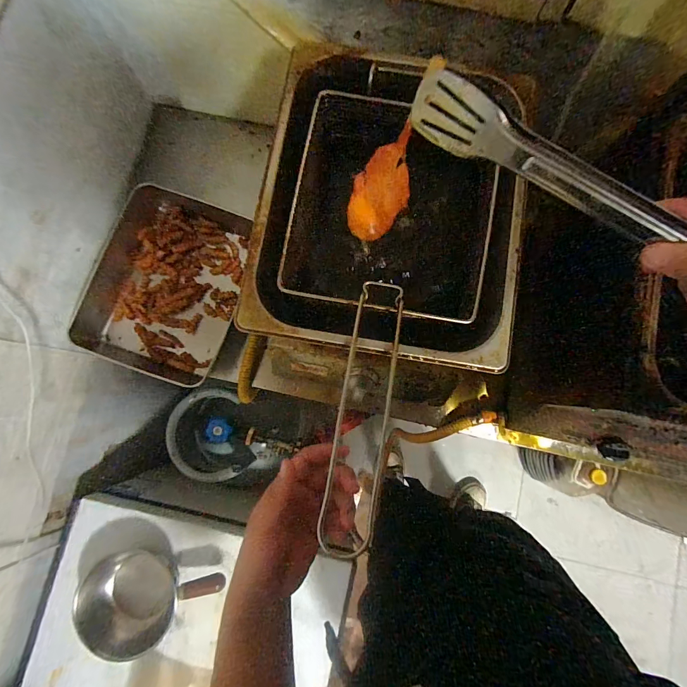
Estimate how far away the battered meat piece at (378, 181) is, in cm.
31.9
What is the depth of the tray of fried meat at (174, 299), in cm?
63.6
